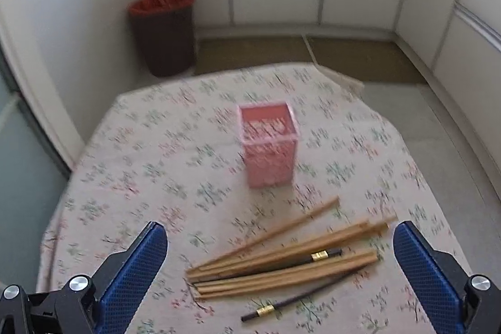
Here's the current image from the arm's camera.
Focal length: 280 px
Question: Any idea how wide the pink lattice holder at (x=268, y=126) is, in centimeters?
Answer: Approximately 6.9 centimeters.

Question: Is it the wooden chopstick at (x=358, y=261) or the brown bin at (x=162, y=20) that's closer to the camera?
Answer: The wooden chopstick is nearer.

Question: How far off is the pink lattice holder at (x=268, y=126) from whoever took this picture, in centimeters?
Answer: The camera is 40.8 centimeters from the pink lattice holder at (x=268, y=126).

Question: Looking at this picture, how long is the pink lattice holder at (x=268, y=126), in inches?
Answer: Roughly 4.6 inches at its longest.

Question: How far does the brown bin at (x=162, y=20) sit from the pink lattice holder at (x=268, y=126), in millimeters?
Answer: Somewhere around 722 millimeters.

